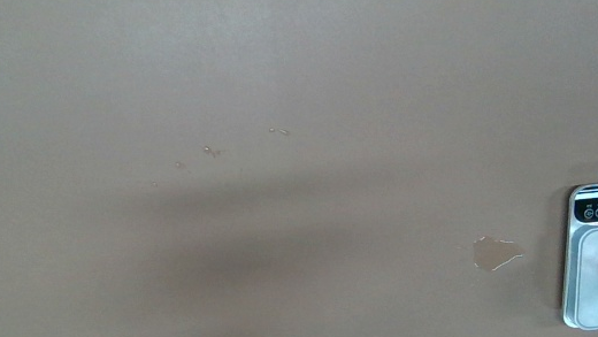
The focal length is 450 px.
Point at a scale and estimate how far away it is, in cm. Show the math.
Pixel: (597, 247)
Edges: (596, 184), (596, 328)
Apparent size = 328 - 184 = 144 px
Actual size ≈ 19.7 cm
Depth = focal length * actual size / apparent size = 450 * 19.7 / 144 = 61.6 cm
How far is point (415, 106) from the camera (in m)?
0.548
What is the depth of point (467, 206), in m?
0.581
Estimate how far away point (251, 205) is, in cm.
57.2
